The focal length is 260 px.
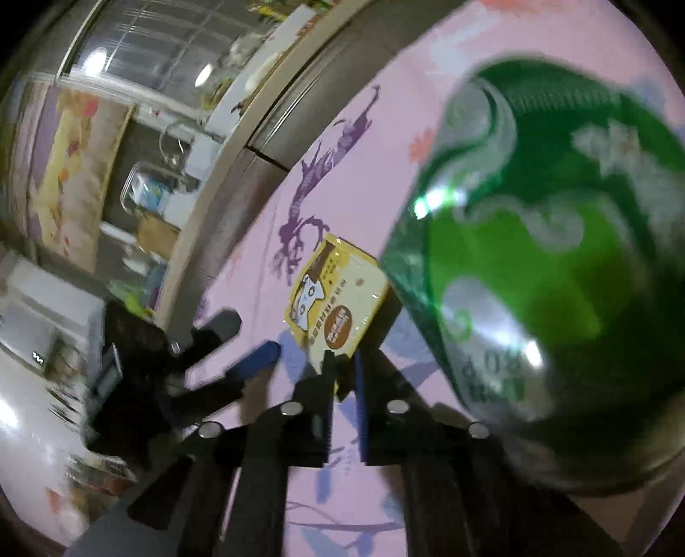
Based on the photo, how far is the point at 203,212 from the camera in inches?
21.66

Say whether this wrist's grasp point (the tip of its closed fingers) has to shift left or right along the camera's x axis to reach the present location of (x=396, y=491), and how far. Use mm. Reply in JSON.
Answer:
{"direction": "right", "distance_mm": 19}

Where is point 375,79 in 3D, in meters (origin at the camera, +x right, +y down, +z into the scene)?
(0.038, -0.261, 0.243)

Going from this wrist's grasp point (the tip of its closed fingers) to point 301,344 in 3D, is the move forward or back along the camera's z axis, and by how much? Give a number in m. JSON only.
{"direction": "forward", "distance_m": 0.024}

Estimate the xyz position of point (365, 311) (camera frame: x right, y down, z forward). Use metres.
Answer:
(0.009, 0.008, 0.119)

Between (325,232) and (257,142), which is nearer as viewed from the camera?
(325,232)

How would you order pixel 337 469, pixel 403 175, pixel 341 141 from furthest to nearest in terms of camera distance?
pixel 341 141, pixel 403 175, pixel 337 469

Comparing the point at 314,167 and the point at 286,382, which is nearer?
the point at 286,382

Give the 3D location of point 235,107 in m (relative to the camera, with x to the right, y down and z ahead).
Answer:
(-0.402, -0.684, 0.731)

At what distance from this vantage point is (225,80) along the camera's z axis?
2.362ft

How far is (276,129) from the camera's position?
1.551ft

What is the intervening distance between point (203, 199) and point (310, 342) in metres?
0.55

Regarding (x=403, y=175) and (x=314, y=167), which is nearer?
(x=403, y=175)

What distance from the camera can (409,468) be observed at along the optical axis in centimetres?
5.4

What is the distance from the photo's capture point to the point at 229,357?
0.30 metres

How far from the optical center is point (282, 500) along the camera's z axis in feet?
0.14

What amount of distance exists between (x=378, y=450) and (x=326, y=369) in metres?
0.05

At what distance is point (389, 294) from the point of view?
121 mm

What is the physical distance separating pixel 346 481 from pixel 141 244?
1419 mm

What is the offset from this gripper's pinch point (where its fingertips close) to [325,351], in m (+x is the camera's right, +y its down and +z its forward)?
(-0.011, -0.008, 0.000)

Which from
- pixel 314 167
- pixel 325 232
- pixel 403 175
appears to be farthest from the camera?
pixel 314 167

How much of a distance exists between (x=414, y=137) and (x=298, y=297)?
12.7cm

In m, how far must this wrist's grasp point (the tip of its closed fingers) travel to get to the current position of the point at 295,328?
0.05

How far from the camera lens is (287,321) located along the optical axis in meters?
0.17

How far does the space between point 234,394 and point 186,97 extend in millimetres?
1266

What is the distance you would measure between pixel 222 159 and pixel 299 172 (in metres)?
0.30

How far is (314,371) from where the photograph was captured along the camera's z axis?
0.15 meters
